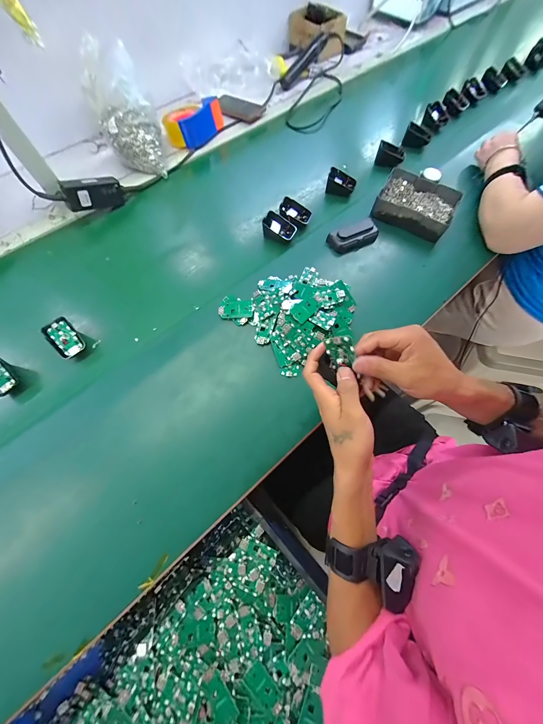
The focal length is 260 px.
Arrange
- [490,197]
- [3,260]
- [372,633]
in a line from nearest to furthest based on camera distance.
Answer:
[372,633] → [490,197] → [3,260]

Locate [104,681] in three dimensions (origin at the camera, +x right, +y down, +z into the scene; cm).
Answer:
(-25.8, 49.2, 40.1)

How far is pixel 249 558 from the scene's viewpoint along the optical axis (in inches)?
17.06

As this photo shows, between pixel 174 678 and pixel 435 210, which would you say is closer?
pixel 174 678

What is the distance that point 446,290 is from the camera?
0.614 m

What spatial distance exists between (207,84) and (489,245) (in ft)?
2.968

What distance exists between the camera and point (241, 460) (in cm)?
41.3

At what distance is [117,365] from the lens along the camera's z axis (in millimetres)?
462

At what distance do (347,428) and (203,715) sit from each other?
0.480 metres

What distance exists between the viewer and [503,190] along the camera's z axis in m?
0.543

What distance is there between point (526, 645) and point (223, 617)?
41.5cm

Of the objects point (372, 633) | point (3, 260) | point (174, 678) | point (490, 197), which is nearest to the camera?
point (372, 633)

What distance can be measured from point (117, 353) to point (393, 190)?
27.13 inches

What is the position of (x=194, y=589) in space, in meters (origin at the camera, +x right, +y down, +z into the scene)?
(-0.124, 0.367, 0.420)

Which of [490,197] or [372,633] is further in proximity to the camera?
[490,197]

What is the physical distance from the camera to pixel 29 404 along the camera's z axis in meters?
0.439

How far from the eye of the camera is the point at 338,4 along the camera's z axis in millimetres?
1255

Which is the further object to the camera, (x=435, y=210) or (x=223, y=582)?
(x=435, y=210)

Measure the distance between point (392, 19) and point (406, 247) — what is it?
122.9cm

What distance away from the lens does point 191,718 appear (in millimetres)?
370

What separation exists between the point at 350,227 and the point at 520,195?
34.5 cm

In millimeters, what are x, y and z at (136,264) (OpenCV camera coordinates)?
(-383, -277, 740)

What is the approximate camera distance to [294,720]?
369 mm
